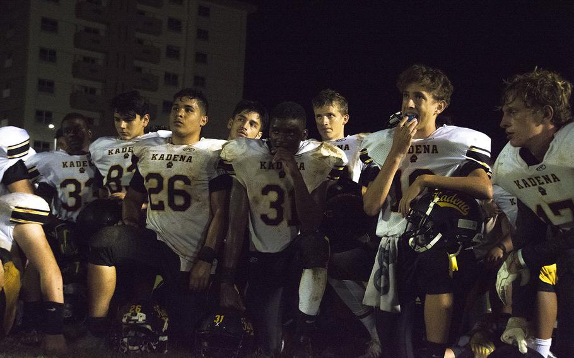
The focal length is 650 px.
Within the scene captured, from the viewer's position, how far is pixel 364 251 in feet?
13.9

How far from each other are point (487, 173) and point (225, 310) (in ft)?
5.85

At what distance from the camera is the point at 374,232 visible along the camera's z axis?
444 centimetres

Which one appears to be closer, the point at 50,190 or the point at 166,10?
the point at 50,190

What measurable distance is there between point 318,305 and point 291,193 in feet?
2.50

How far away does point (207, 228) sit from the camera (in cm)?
455

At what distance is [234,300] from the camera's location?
13.6ft

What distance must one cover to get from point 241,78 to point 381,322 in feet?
102

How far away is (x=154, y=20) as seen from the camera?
3131 cm

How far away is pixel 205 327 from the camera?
4.04 m

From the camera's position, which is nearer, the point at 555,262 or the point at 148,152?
the point at 555,262

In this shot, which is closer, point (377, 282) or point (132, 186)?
point (377, 282)

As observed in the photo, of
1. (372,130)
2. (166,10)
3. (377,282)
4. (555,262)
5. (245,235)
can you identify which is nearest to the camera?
(555,262)

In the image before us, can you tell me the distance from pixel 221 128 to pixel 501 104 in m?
28.6

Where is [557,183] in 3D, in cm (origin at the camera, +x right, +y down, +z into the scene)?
(130, 2, 315)

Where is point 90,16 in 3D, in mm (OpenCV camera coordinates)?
(-8775, -7282, 29234)

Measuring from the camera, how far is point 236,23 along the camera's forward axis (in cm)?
3406

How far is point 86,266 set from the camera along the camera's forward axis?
4742 mm

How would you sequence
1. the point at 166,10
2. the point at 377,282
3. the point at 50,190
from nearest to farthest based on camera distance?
1. the point at 377,282
2. the point at 50,190
3. the point at 166,10

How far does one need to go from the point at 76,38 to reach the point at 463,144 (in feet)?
92.6

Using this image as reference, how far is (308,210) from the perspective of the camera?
13.4ft

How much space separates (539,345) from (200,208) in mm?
2347

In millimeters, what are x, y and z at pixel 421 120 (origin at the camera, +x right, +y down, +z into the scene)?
(787, -346, 3844)
